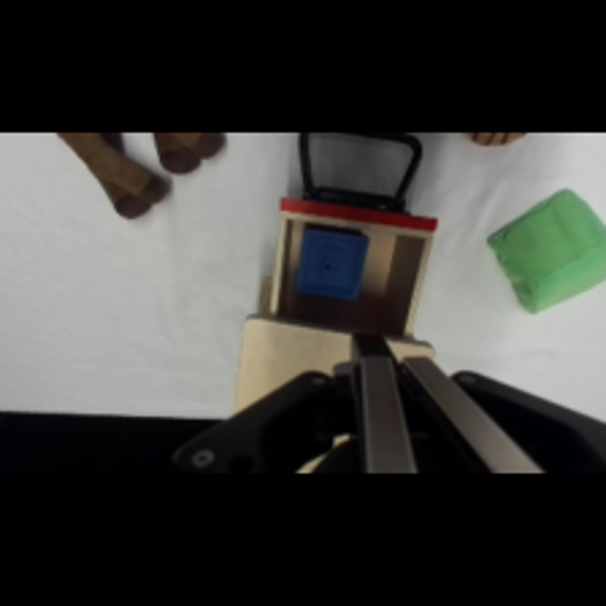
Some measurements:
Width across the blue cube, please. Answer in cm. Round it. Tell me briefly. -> The real-world width of the blue cube is close to 5 cm.
